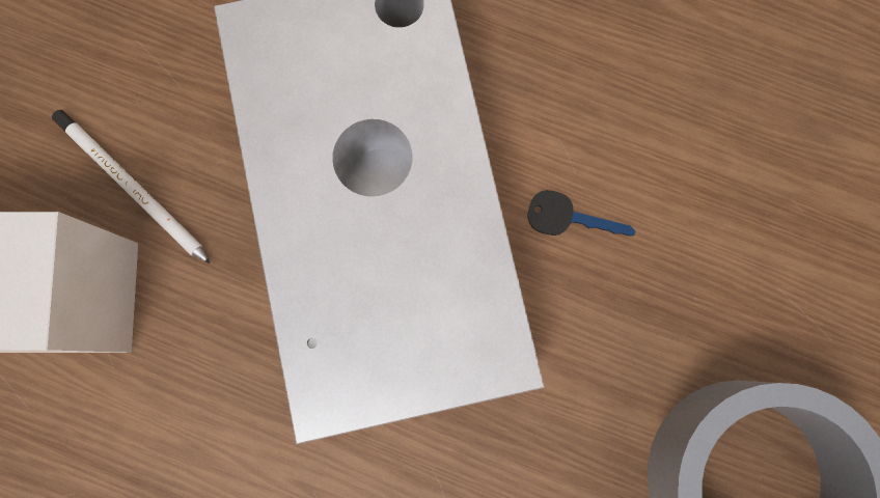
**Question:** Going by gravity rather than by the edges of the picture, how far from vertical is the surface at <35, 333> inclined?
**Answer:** 90 degrees

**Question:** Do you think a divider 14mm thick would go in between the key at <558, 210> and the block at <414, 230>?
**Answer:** Yep

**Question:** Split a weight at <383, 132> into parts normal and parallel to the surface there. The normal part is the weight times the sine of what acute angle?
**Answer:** 0 degrees

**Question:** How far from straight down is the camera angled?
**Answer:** 9 degrees

